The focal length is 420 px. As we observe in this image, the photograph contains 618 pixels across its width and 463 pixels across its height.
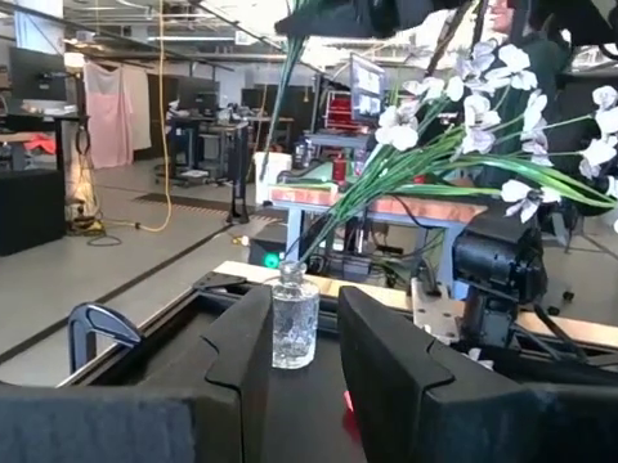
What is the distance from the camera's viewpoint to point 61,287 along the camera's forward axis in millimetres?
2428

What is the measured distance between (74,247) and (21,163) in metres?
0.820

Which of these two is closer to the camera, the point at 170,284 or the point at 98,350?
the point at 98,350

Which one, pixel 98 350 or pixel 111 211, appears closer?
pixel 98 350

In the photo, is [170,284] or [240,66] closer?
[170,284]

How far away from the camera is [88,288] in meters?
2.439

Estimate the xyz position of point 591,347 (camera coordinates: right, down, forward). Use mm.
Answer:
(325, 135, 509)

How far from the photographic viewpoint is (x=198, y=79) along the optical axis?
4.901 meters

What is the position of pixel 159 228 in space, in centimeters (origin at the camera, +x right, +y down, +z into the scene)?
(-138.6, -3.0, 373.6)

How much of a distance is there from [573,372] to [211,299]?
427 mm

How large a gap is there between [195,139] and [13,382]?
393.7 cm

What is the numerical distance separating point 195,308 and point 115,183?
5.088m

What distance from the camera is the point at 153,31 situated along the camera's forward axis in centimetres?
477.4

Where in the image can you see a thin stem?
[283,89]

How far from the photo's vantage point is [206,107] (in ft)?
16.175

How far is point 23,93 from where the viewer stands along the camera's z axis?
3.314 metres

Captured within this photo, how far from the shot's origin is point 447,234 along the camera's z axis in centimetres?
149.4

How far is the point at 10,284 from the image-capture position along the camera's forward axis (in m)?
2.403

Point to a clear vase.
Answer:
(295, 320)
